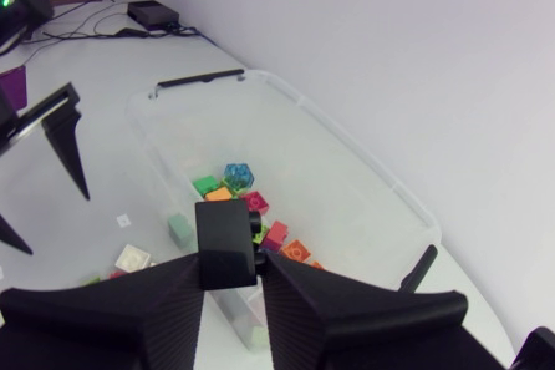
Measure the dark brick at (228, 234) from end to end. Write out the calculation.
Real span ≈ 3.4 cm
Edge pixels: (225, 200), (233, 288)
Apparent span = √((233 - 225)² + (288 - 200)²) = 88 px
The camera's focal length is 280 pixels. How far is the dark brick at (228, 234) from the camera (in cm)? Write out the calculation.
Distance from the camera = focal length × real span / apparent span = 280 × 3.4 / 88 = 10.8 cm
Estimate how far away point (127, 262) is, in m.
0.300
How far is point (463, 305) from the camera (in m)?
0.036
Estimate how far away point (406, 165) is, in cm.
48.6
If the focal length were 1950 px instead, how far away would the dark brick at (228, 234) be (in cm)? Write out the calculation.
Distance from the camera = focal length × real span / apparent span = 1950 × 3.4 / 88 = 75.3 cm
